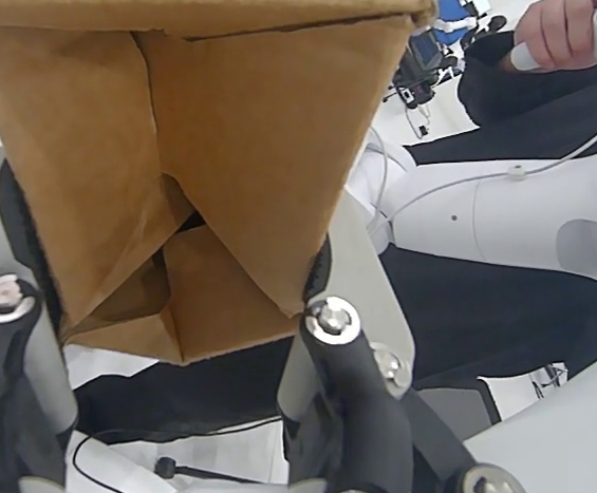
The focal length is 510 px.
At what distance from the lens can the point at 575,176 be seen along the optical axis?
1.367 ft

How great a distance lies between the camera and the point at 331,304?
0.314ft

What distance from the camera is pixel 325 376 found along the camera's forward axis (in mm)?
88

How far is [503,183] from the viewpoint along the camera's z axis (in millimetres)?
448

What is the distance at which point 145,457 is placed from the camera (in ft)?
4.588

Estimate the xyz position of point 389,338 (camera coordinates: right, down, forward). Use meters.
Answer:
(0.016, 0.016, 0.098)

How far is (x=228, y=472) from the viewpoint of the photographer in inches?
67.11

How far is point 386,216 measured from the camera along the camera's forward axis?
52.0cm

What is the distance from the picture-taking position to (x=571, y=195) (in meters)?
0.415

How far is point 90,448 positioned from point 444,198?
76.8cm

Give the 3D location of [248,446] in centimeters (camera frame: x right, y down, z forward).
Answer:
(-17.6, 70.1, 184.5)
